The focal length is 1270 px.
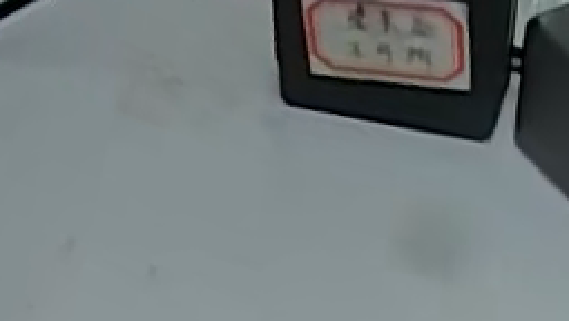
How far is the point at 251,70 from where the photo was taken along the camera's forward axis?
447 millimetres

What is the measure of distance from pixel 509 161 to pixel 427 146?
0.030 meters

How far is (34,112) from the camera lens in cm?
48.9

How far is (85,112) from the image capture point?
481 millimetres

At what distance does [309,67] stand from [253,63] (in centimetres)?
2.1

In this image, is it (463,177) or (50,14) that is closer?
(463,177)

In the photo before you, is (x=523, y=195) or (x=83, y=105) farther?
(x=83, y=105)

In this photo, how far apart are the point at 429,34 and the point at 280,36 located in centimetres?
5.4

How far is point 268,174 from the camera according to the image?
44.2cm

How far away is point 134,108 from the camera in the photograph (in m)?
0.469

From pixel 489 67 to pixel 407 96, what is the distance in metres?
0.033

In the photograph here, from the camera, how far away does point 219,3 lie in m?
0.443

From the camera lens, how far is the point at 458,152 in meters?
0.433

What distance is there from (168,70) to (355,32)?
0.252 feet

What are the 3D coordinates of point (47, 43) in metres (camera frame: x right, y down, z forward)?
(-0.085, -0.042, 0.474)

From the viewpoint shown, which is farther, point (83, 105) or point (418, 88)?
point (83, 105)

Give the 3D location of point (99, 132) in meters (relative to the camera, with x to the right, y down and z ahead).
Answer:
(-0.068, -0.010, 0.481)

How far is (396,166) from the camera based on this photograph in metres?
0.434

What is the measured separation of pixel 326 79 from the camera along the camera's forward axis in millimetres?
439

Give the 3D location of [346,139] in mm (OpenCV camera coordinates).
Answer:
(22, -7, 445)

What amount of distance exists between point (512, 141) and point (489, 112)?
1.3 centimetres
